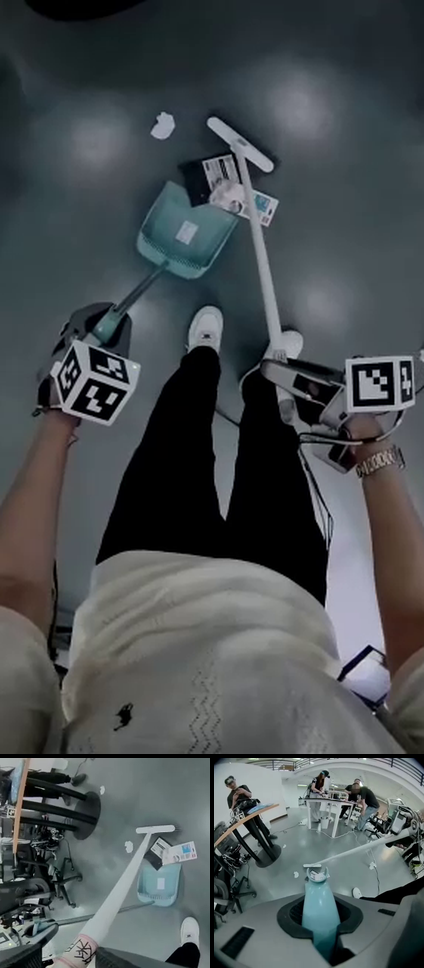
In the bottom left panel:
Prompt: From where this photo was taken, how far away is the dustpan near (x=157, y=883)? Use inches. Round it.
Response: Approximately 29 in.

Prompt: When you look at this picture and think about how far things are from the camera, which would you say is nearer, point (x=89, y=898) or the broom handle near (x=79, y=957)?
Response: The broom handle near (x=79, y=957).

Prompt: Say the depth of point (x=73, y=844). Use inches. Round it.
Response: Approximately 63 in.

Prompt: Now find how far point (x=73, y=844) is from the broom handle near (x=79, y=957). Use inches. Round it.
Response: Approximately 64 in.

Prompt: Give the depth of point (x=2, y=941) relative to the camera. Use inches. Round it.
Response: Approximately 6 in.

Prompt: Need the closer of point (x=122, y=868) and point (x=161, y=871) to the camera.
Response: Point (x=161, y=871).

Prompt: Distance from point (x=35, y=881) to the dustpan near (x=157, y=883)? Use inches. Round it.
Response: Approximately 41 in.

Prompt: Camera-to-point (x=35, y=881) range? Use inches. Round it.
Response: Approximately 40 in.

